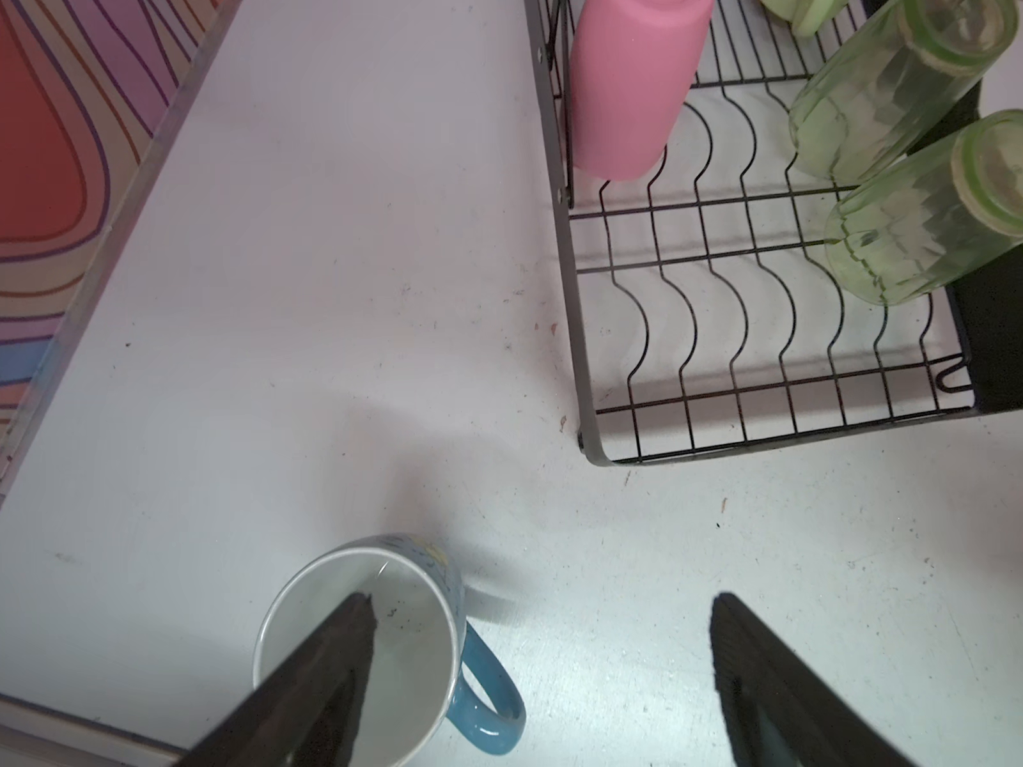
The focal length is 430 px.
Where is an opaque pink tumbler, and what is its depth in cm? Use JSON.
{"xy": [637, 49], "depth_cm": 21.6}
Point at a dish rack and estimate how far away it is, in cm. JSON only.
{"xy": [726, 353], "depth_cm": 29.3}
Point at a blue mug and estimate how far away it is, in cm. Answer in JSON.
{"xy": [432, 691], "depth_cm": 18.8}
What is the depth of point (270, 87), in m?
0.33
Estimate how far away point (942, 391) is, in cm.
30.9
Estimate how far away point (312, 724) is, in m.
0.07
